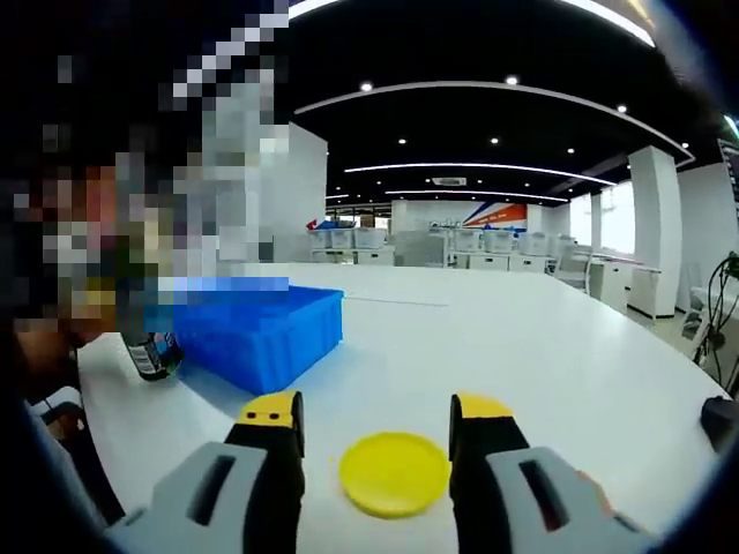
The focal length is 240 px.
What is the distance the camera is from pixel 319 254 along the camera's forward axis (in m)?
2.908

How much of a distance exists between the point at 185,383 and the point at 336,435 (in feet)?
0.607

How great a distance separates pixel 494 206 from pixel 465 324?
19.176 feet

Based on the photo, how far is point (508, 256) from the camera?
217.4 cm

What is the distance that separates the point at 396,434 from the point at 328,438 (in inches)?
2.06

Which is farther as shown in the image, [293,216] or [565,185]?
[565,185]

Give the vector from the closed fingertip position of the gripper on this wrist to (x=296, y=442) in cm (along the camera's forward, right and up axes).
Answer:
(-6.1, -4.2, -0.2)

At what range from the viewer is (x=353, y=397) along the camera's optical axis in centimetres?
20.9

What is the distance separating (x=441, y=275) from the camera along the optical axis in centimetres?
87.0

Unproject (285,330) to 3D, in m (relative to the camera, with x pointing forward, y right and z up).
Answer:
(0.210, -0.090, -0.049)

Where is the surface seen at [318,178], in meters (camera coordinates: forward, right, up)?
(3.375, -0.977, 1.508)

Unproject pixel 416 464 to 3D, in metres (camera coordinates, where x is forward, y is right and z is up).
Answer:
(0.124, 0.022, -0.121)

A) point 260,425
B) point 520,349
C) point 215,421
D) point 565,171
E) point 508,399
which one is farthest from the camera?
point 565,171

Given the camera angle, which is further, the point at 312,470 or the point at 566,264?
the point at 566,264

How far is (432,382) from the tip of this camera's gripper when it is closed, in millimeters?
125

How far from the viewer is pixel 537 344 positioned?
0.295 m

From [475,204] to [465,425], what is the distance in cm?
596.7

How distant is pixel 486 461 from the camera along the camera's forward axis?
49 millimetres

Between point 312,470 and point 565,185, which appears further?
point 565,185

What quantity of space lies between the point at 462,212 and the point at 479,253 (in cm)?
347.5

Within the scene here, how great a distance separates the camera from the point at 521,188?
5.116 m

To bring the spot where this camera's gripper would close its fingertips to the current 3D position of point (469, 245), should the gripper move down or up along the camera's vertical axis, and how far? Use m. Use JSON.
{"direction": "up", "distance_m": 0.386}

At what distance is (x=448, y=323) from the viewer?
1.316 feet

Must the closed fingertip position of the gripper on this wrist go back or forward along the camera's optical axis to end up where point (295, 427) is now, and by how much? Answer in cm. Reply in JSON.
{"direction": "back", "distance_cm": 5.6}

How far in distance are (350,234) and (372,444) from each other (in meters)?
2.730

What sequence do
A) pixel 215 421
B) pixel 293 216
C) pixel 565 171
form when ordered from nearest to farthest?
1. pixel 215 421
2. pixel 293 216
3. pixel 565 171

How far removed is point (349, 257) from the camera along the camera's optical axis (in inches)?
113.45
